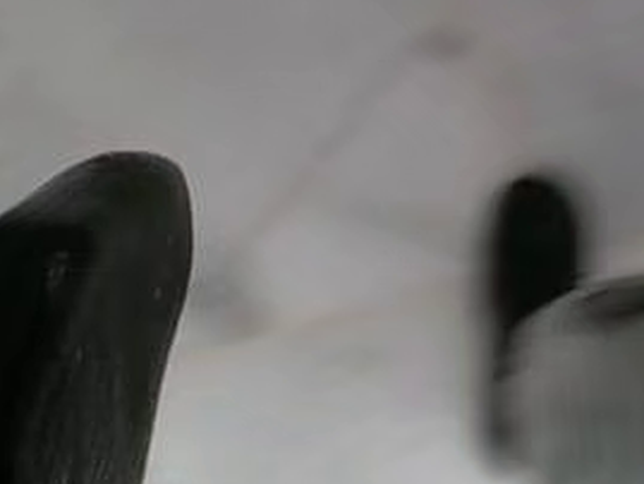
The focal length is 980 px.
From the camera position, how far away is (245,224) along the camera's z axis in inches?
26.59

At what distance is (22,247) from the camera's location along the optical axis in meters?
0.074

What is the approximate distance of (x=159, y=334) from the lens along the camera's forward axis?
0.096m

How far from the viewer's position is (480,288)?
25.32 inches

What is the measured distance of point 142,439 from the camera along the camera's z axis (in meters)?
0.091

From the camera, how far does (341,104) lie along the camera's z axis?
2.162 ft

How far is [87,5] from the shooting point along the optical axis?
2.327ft

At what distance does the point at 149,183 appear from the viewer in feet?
0.305

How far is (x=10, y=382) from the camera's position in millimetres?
63
